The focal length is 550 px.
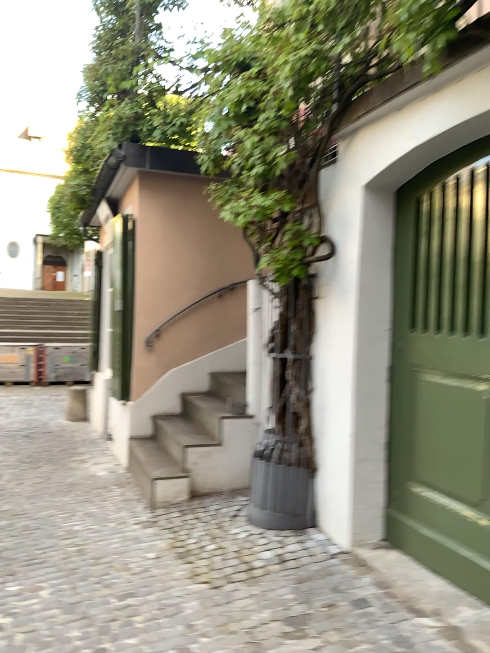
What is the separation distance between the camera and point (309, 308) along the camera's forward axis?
330 centimetres

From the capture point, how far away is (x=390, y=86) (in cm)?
249

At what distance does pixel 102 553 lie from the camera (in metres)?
2.89

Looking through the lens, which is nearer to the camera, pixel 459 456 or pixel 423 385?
pixel 459 456

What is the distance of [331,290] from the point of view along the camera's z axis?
306 cm

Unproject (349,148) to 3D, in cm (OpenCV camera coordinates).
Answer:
(57, -93, 296)

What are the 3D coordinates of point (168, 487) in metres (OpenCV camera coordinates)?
(-0.50, 1.11, 3.59)

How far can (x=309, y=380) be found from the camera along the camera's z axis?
323cm

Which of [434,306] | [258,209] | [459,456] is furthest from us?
[258,209]

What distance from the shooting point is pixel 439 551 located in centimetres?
243

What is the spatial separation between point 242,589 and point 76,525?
1.38m

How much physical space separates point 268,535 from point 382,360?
1.13 meters

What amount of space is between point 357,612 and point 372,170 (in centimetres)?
197

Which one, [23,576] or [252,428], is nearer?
[23,576]

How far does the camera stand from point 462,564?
2309 mm

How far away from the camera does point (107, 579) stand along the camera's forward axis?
2.60 meters

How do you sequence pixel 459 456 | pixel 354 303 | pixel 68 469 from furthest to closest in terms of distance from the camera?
pixel 68 469 > pixel 354 303 > pixel 459 456

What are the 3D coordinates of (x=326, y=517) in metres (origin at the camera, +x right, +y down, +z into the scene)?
(0.45, 1.07, 2.95)

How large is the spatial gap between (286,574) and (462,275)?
156cm

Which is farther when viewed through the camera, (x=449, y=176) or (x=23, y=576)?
(x=23, y=576)

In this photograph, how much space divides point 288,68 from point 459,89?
3.27 ft

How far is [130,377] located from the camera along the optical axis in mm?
4863

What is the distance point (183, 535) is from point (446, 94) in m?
2.56
